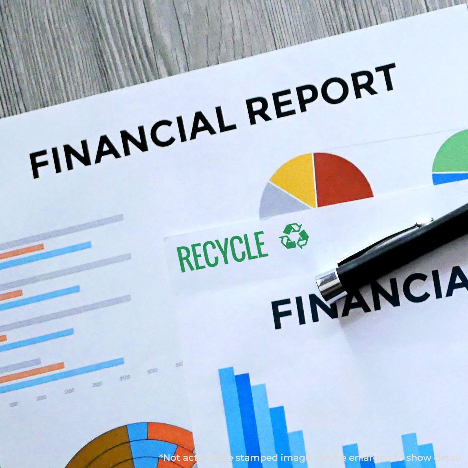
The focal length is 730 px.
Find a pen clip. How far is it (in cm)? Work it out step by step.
Location: (384, 241)
Endpoints: (336, 264), (433, 218)
Apparent span = √((433 - 336)² + (264 - 218)²) = 107 px
Real span ≈ 3.8 cm
Distance from the camera = focal length × real span / apparent span = 730 × 3.8 / 107 = 25.9 cm
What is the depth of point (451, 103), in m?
0.258
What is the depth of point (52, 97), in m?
0.279
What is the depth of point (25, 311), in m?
0.276
